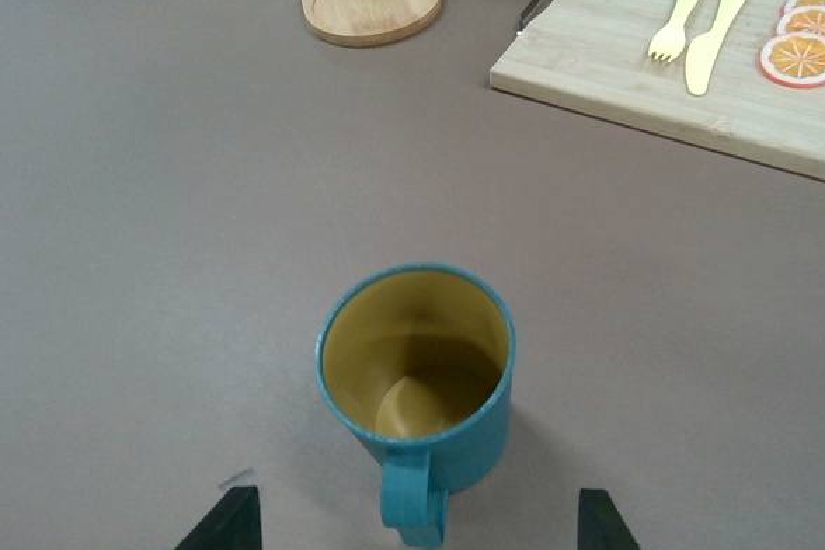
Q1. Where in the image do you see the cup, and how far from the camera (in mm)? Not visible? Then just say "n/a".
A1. (x=417, y=379), 320 millimetres

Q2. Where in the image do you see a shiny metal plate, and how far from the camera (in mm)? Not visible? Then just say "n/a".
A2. n/a

